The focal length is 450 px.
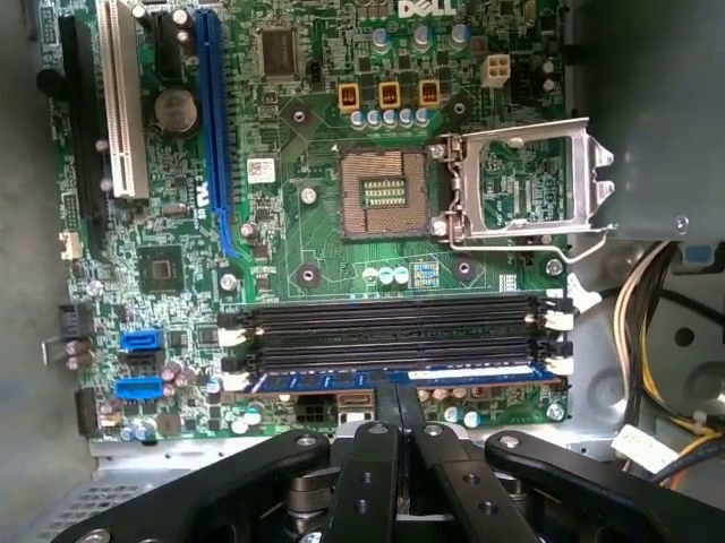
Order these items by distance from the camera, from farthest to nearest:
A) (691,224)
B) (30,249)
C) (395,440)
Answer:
1. (30,249)
2. (691,224)
3. (395,440)

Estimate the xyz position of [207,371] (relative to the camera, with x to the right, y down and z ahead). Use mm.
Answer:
(-77, 47, 222)

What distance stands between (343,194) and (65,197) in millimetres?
136

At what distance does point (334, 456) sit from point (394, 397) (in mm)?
43

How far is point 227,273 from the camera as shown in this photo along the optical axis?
21.8cm

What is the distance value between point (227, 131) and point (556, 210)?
16.0 cm

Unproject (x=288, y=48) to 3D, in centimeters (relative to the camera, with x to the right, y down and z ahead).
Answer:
(-3.5, -10.6, 20.6)

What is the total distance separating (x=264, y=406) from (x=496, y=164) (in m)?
0.16

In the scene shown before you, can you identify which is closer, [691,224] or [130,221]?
[691,224]

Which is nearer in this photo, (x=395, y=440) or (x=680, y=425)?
(x=395, y=440)

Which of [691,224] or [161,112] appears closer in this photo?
[691,224]

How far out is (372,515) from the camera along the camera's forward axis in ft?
0.25

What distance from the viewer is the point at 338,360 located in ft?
0.71

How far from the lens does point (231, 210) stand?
0.694 feet

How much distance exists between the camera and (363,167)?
0.21 meters

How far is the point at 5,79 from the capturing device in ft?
0.63

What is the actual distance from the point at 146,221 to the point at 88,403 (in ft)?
0.32

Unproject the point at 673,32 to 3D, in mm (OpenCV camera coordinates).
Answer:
(103, -81, 147)

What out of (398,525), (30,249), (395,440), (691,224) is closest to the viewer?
(398,525)

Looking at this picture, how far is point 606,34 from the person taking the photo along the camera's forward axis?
0.616ft

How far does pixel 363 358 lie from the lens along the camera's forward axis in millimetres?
215

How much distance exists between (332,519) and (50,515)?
19.5 centimetres

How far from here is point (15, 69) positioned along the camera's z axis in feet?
0.65
